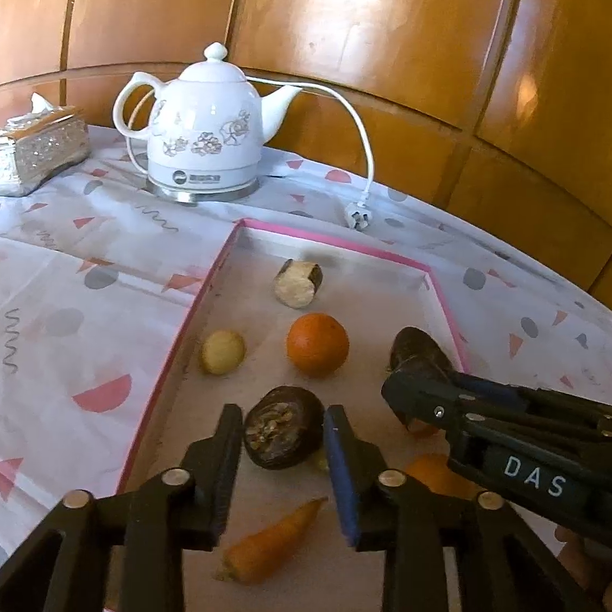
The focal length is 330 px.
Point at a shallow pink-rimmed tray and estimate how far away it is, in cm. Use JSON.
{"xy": [321, 241], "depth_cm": 29.7}
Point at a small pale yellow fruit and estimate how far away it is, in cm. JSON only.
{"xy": [223, 353], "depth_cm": 18.8}
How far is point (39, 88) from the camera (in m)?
0.447
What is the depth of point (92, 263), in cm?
25.8
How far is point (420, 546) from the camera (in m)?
0.052
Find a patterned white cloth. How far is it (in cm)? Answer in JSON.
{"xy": [12, 300], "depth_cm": 21.1}
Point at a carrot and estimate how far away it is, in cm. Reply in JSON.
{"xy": [270, 542], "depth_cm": 11.8}
